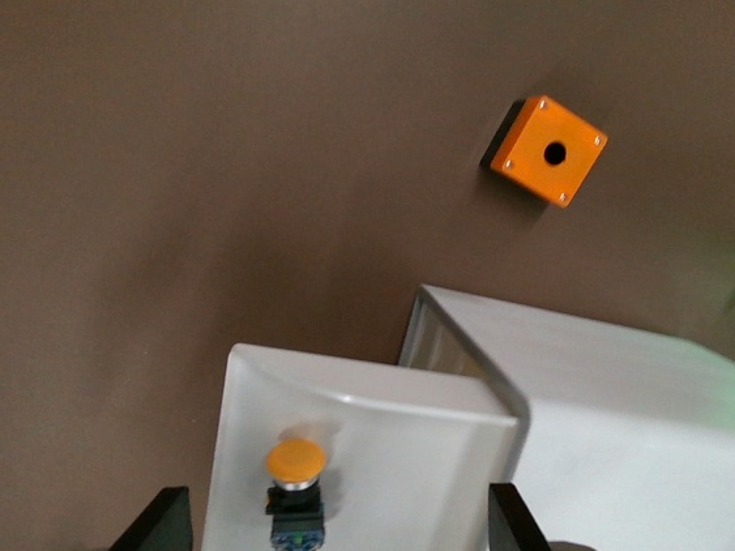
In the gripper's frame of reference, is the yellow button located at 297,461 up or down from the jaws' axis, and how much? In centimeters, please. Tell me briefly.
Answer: The gripper should go 6cm down.
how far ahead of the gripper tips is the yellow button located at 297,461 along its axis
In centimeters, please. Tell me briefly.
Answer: Close to 16cm.
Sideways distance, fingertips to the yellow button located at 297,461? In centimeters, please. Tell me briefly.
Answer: Approximately 4cm to the left.
